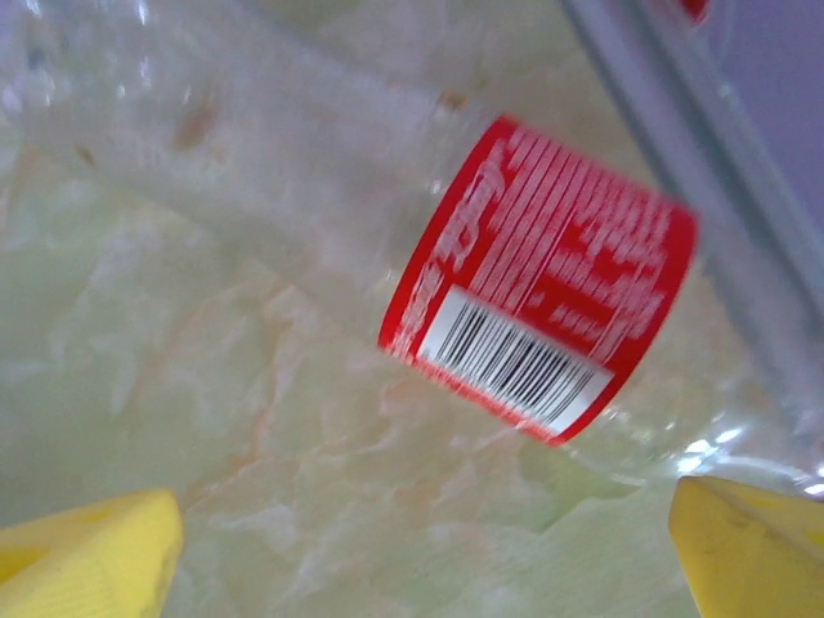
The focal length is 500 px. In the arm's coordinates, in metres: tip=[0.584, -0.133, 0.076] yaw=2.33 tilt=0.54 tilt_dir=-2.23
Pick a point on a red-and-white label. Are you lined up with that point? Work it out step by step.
Red-and-white label: pixel (542, 280)
Where the gripper would land: (441, 449)
Error right in the picture ≈ 0.022 m
Error up in the picture ≈ 0.041 m
Picture right, in the arm's axes = (cos(yaw), sin(yaw)) = (cos(2.33), sin(2.33)) = (-0.688, 0.725)
Picture up, in the arm's axes = (-sin(yaw), cos(yaw)) = (-0.725, -0.688)
Move = error right · picture right + error up · picture up = 0.022 · (-0.688, 0.725) + 0.041 · (-0.725, -0.688) = (-0.045, -0.012) m
Goal = tip + move = (0.584, -0.133) + (-0.045, -0.012) = (0.539, -0.145) m
Distance to move = √((-0.045)² + (-0.012)²) = 0.047 m
Lined up (within 0.02 m)? 0.047 ≥ 0.02, so no
